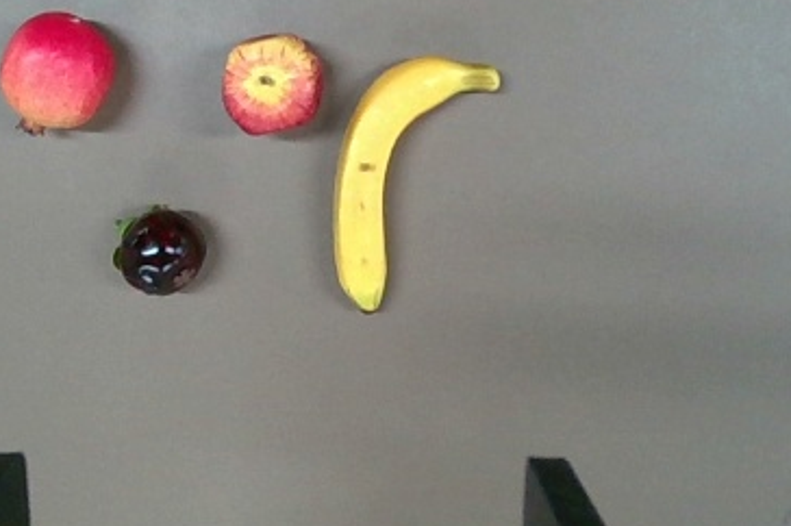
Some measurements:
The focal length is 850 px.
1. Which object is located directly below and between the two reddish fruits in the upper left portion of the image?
The dark, glossy round fruit
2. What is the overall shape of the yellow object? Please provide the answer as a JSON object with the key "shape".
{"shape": "curved"}
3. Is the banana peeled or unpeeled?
The banana is unpeeled.
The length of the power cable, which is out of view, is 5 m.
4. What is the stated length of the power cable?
The stated length of the power cable is 5 m.
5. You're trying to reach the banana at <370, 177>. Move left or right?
right
